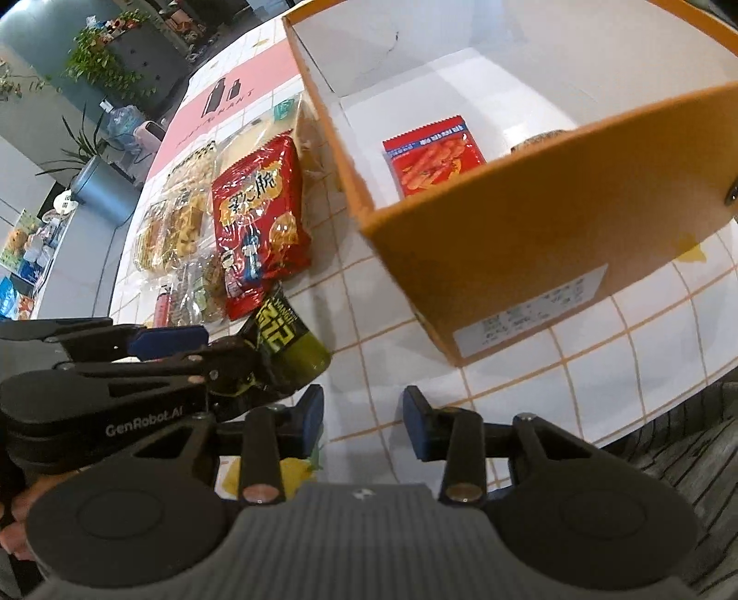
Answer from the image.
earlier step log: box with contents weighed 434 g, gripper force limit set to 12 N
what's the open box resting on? the table with the checked cloth
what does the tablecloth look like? It's white with a grid of tan lines and some yellow patches.
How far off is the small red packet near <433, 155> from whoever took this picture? 8.6 inches or so.
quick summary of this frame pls A gripper is over a table with packaged snacks and an open box that has a red packet inside.
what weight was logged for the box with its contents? 434 g
